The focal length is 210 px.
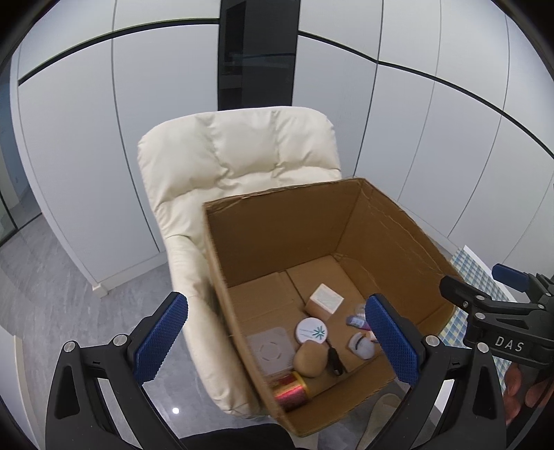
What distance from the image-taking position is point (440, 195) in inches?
41.74

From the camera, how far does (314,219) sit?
38.4cm

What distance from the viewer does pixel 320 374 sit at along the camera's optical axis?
299 millimetres

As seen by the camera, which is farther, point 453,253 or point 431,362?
point 453,253

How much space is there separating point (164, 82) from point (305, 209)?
2.086 feet

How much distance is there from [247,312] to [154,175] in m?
0.324

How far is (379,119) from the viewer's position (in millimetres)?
1205

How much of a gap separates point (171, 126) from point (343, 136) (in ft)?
3.877

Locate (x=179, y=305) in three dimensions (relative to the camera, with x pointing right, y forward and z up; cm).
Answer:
(-4.9, 9.6, -3.7)

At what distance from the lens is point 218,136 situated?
435mm

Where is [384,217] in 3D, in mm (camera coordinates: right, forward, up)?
(196, 346, 30)

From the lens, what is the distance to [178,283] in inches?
11.86

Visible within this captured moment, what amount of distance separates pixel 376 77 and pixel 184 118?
1383mm

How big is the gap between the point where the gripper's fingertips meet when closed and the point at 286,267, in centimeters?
32.7

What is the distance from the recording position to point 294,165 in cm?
54.2

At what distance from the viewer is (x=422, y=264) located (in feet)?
0.931

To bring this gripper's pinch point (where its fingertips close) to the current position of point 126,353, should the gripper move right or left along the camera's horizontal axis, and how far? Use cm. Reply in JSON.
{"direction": "left", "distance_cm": 5.6}

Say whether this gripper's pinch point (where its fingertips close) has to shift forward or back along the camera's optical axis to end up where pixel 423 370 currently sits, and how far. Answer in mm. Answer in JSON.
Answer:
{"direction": "back", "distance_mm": 83}

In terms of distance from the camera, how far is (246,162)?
0.487 meters

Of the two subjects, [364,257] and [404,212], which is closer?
[404,212]

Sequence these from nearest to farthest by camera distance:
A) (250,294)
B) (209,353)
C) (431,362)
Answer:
(431,362)
(209,353)
(250,294)

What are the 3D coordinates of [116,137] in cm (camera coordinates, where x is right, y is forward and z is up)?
(-53.1, 50.5, 32.1)

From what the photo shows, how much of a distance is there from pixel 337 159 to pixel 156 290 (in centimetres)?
90.4

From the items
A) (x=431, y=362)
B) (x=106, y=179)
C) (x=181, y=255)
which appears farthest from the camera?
(x=106, y=179)

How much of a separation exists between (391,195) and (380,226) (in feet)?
4.137

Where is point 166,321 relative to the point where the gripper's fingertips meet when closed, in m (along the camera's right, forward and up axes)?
(-0.049, -0.049, -0.005)

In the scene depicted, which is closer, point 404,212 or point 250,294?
point 404,212
